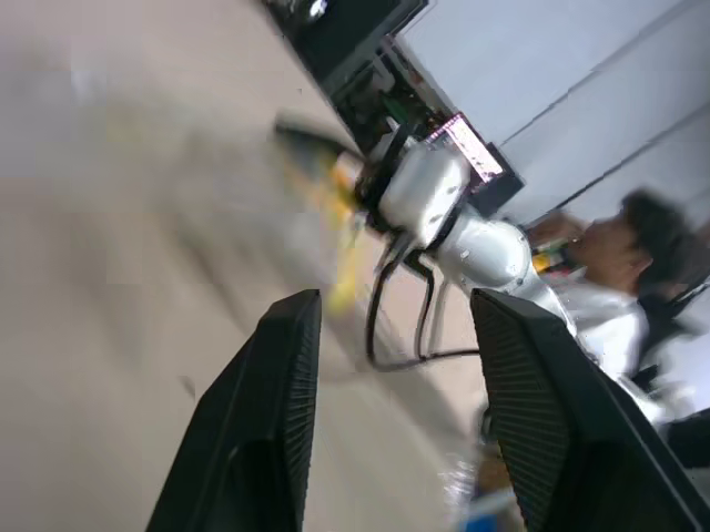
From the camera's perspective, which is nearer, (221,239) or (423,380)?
(221,239)

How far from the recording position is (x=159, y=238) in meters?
0.246

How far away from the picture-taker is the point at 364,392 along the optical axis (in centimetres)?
31.5

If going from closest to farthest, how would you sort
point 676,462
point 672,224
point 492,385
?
point 676,462
point 492,385
point 672,224

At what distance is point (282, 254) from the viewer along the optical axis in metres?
0.339

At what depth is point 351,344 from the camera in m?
0.341

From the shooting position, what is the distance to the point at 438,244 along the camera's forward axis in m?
0.342

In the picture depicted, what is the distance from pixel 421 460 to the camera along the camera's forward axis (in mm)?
319

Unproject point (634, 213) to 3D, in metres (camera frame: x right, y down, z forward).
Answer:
(0.635, -0.125, 1.003)

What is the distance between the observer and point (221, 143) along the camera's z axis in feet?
1.179

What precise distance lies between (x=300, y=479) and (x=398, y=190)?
8.01 inches

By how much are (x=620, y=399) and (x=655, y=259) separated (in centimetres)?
113.6

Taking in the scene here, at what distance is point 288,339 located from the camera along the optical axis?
0.243 feet

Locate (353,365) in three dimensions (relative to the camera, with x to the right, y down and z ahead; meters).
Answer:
(-0.003, 0.072, 0.327)

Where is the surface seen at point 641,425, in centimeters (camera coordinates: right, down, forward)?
(4.1, 2.3, 6.3)

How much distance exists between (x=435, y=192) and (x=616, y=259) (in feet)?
3.063

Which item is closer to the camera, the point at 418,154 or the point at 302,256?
the point at 418,154

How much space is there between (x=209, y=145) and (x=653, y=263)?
103.6 cm

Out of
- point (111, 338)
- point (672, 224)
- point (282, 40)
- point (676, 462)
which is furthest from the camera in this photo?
point (672, 224)

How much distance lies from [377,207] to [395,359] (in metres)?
0.144

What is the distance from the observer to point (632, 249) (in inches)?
39.51

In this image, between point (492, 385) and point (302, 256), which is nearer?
point (492, 385)

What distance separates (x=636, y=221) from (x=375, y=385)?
0.935m
